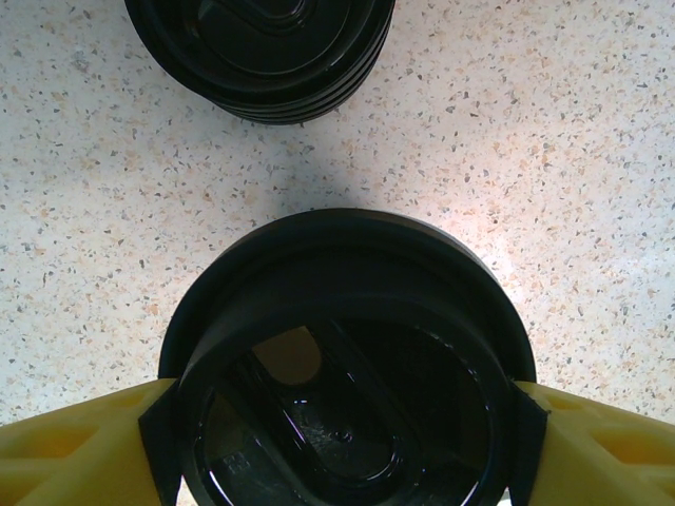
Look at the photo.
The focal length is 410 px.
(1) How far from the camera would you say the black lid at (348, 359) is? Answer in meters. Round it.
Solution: ~0.09 m.
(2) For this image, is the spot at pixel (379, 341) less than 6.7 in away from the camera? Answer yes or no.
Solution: Yes.
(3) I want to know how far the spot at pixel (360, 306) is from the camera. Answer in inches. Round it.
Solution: ~3 in.
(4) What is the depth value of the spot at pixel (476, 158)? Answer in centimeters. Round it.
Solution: ~20 cm.
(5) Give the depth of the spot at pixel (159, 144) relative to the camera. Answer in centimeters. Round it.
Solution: ~19 cm.
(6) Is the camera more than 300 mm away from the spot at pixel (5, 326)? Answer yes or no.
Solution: No.
